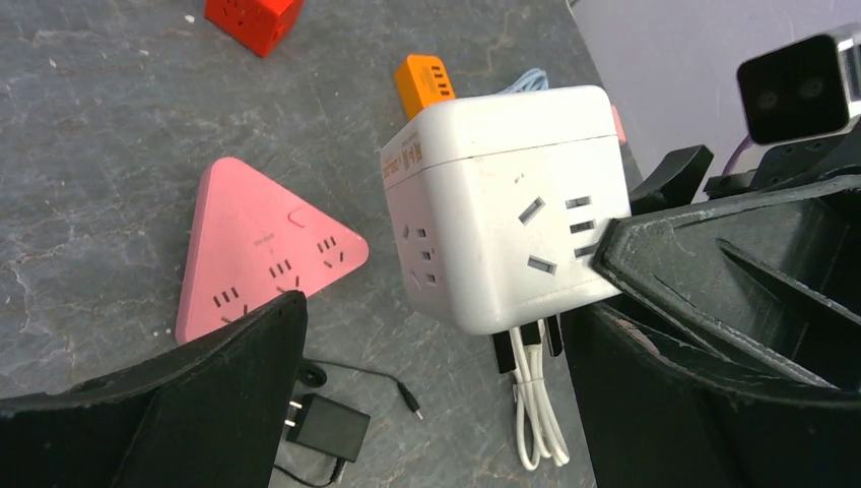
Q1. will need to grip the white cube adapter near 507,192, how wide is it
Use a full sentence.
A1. The span of the white cube adapter near 507,192 from edge to edge is 65 mm.

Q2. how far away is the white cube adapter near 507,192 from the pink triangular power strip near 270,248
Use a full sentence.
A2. The vector from the pink triangular power strip near 270,248 to the white cube adapter near 507,192 has a length of 251 mm.

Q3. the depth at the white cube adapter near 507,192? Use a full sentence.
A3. Along the camera's viewing axis, the white cube adapter near 507,192 is 106 mm out.

